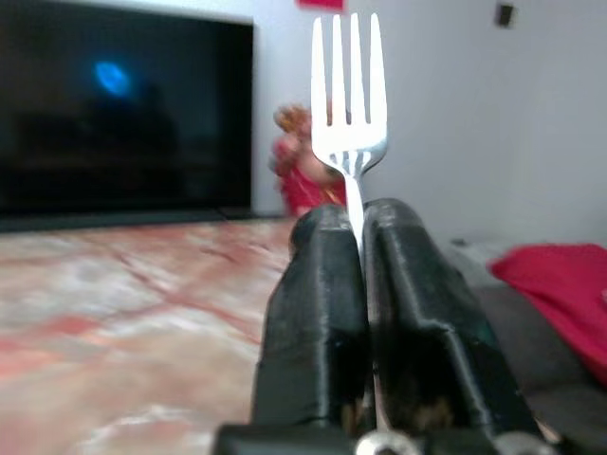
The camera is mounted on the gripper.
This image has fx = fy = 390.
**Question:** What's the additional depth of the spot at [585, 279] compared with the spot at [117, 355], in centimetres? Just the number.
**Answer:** 46.6

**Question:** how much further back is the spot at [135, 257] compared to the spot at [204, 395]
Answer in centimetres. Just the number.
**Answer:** 36.5

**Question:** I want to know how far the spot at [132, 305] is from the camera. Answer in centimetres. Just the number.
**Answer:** 57.8

